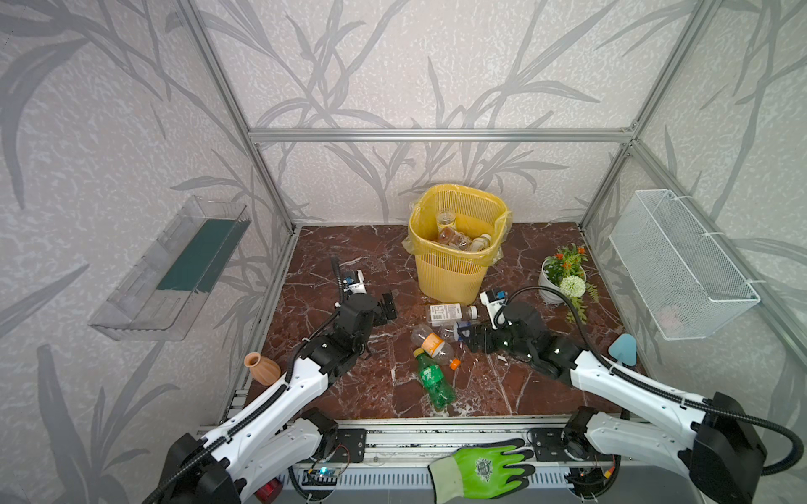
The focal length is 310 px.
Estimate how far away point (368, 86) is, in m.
0.871
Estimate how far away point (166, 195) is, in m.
0.686
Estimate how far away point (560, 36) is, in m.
0.783
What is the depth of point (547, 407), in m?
0.809
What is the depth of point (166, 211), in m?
0.688
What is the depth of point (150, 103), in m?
0.646
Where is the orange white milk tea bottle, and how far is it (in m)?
(480, 244), 0.929 m
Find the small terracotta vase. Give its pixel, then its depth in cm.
(261, 367), 76.8 cm
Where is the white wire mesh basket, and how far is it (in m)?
(682, 288), 0.789 m
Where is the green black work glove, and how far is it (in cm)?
(480, 472), 70.5 cm
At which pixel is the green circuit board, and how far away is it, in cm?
(328, 474), 71.2 cm
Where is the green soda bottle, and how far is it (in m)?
(443, 397), 0.773 m
